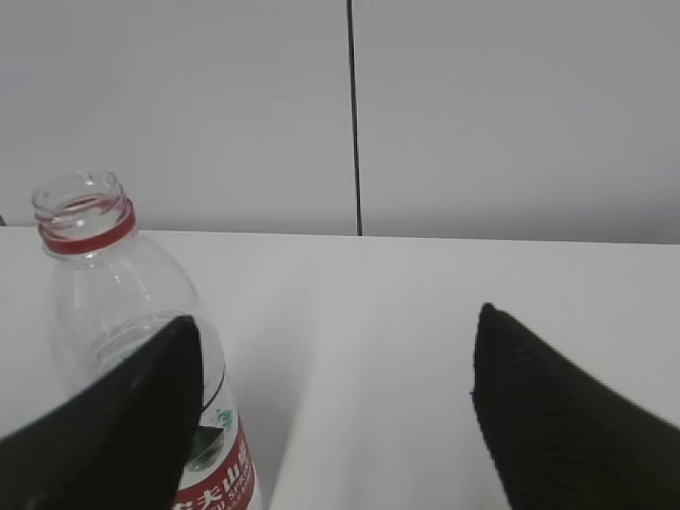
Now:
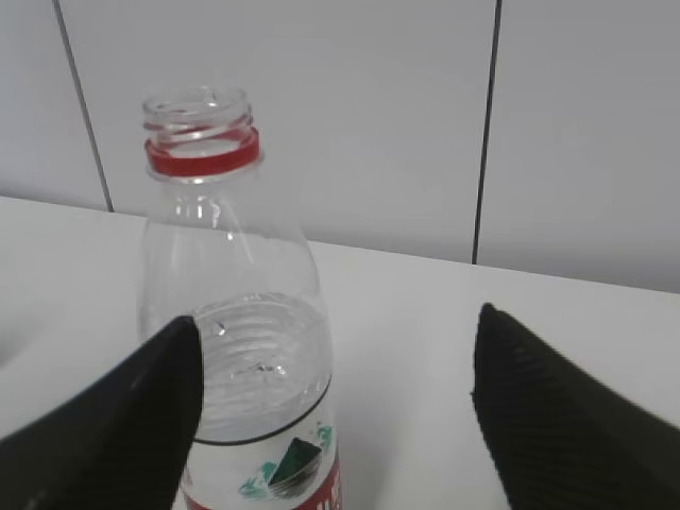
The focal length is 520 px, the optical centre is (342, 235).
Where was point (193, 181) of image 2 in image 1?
[85, 256]
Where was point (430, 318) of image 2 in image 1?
[322, 291]
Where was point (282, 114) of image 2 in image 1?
[163, 117]
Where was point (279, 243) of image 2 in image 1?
[180, 238]
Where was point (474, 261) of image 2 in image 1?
[359, 233]
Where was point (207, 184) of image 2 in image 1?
[97, 256]
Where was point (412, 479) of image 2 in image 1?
[312, 431]
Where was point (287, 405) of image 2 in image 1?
hidden
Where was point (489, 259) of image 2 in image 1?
[371, 230]
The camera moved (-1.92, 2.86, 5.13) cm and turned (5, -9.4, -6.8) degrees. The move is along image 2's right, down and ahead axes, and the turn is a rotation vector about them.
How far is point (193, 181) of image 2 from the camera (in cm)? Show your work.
Match in image 1: (85, 256)
Lens distortion: small
Without the rotation = (85, 256) rotated by (-5, 9.4, 6.8) degrees = (180, 275)
Shift in y = 275 − 181 = 94 px
Pixels from centre = 275 − 235 = 40 px
Depth = (focal length × move down − pixels from centre × move ahead) ÷ shift = (520 × 2.86 − 40 × 5.13) ÷ 94 = (1487.2 − 205.2) ÷ 94 = 1282 ÷ 94 = 13.6 cm
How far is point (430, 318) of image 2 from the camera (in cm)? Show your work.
Match in image 1: (322, 291)
Lens distortion: small
Without the rotation = (322, 291) rotated by (-5, 9.4, 6.8) degrees = (398, 340)
Shift in x = 398 − 430 = -32 px
Pixels from centre = 398 − 342 = 56 px
Depth = (focal length × move right − pixels from centre × move ahead) ÷ shift = (520 × (-1.92) − 56 × 5.13) ÷ (-32) = (-998.4 − 287.28) ÷ (-32) = -1285.68 ÷ (-32) = 40.2 cm
